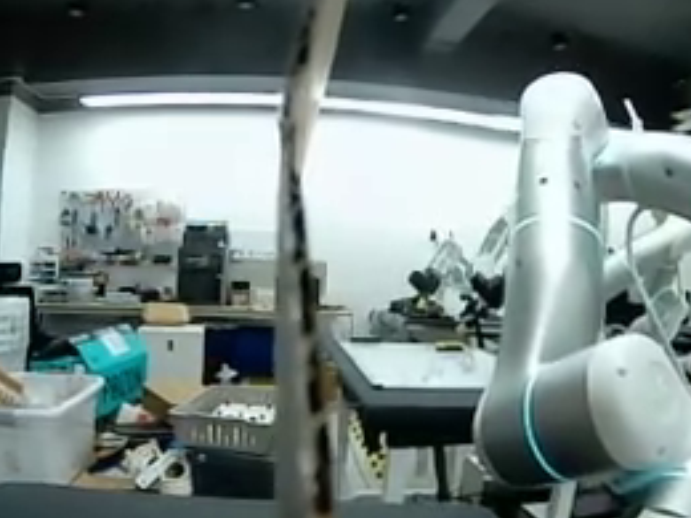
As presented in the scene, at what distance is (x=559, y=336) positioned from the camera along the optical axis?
1.437 feet

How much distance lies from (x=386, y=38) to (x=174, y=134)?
83.26 inches

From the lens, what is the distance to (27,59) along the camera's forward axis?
14.093ft

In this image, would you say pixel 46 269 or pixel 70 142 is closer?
pixel 46 269

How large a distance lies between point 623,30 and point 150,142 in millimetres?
4420

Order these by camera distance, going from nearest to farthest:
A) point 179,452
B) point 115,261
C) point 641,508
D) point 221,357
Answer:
point 641,508 < point 179,452 < point 221,357 < point 115,261

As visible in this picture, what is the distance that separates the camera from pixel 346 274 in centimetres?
508.5

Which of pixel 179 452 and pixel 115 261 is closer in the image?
pixel 179 452

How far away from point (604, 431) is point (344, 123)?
511.8 cm

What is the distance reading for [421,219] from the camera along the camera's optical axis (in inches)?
207.56

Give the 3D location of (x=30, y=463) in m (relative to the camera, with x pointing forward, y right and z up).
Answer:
(1.025, -0.688, -0.429)

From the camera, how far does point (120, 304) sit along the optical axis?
4.311 metres

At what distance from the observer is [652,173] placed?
1.732 ft

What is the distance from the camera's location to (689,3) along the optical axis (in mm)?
3491

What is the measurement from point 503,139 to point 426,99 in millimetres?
1078

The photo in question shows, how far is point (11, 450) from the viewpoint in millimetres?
1013

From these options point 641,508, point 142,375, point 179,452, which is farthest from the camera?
point 142,375

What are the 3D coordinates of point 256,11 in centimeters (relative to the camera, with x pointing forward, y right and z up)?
(458.7, -73.3, 221.0)

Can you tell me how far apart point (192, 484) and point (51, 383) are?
1.434 feet

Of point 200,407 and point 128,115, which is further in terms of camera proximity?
point 128,115

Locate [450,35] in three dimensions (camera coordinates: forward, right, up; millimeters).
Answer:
(4238, 857, 1819)

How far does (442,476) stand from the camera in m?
1.321

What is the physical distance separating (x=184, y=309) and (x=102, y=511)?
11.250 feet
